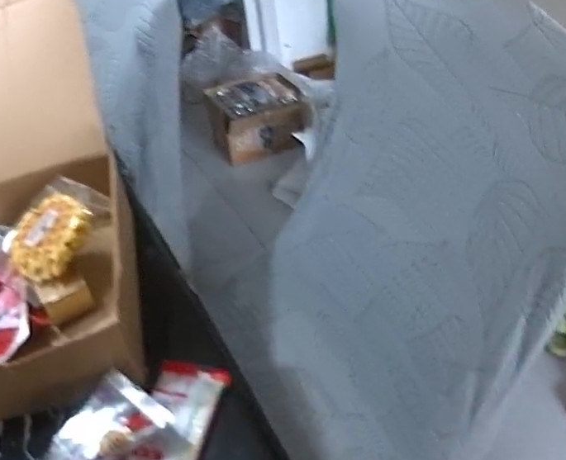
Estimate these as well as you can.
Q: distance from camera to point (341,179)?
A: 68.1 cm
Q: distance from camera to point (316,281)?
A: 71.1 cm
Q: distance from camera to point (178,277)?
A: 48.1 cm
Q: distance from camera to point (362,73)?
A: 62.4 cm
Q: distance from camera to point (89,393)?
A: 37.2 cm
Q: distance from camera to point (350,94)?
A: 64.9 cm
